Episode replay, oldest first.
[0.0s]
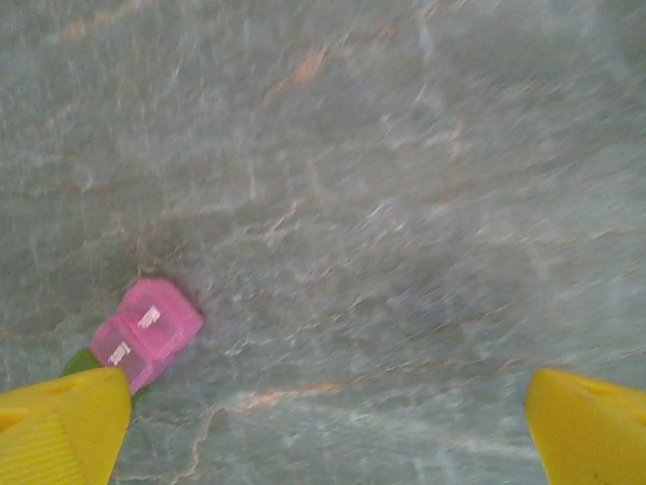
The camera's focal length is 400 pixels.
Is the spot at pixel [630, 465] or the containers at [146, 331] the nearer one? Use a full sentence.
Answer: The nearer to the camera, of the spot at pixel [630, 465] and the containers at [146, 331], is the spot at pixel [630, 465].
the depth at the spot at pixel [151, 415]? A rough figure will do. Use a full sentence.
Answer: From the lens, the spot at pixel [151, 415] is about 24 cm away.
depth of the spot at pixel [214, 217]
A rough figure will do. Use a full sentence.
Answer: Seen from the camera, the spot at pixel [214, 217] lies at a depth of 22 cm.
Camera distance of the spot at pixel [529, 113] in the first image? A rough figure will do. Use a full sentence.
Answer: The range from the camera to the spot at pixel [529, 113] in the first image is 18 cm.
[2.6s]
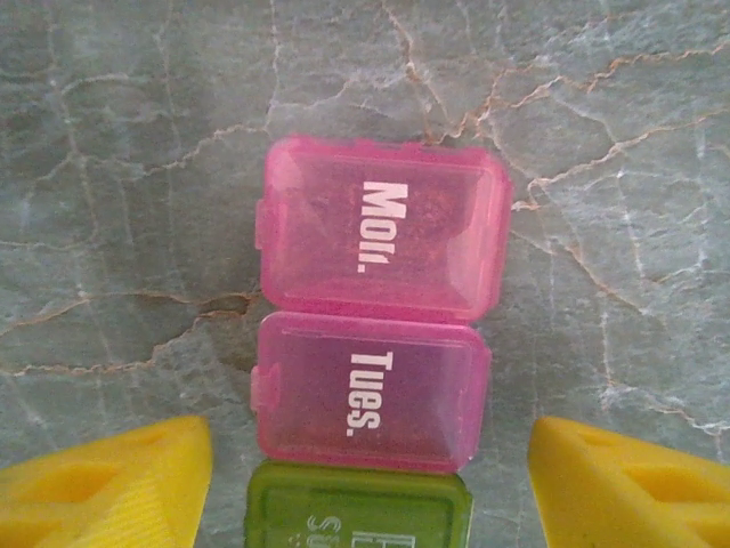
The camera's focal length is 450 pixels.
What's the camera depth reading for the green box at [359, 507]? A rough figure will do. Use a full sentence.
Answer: In this image, the depth of the green box at [359, 507] is roughly 9 cm.
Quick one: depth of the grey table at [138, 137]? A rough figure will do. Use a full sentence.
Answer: From where the picture was taken, the grey table at [138, 137] is about 9 cm away.
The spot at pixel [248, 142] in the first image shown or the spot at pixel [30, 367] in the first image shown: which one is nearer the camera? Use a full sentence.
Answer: Out of the spot at pixel [248, 142] in the first image shown and the spot at pixel [30, 367] in the first image shown, closest to the camera is the spot at pixel [248, 142] in the first image shown.
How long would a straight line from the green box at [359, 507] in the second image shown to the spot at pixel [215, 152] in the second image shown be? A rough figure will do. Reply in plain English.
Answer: Straight-line distance, the green box at [359, 507] in the second image shown to the spot at pixel [215, 152] in the second image shown: 8 cm.
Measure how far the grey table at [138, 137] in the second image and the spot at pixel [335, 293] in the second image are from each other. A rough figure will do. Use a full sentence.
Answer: The Euclidean distance from the grey table at [138, 137] in the second image to the spot at pixel [335, 293] in the second image measures 5 cm.
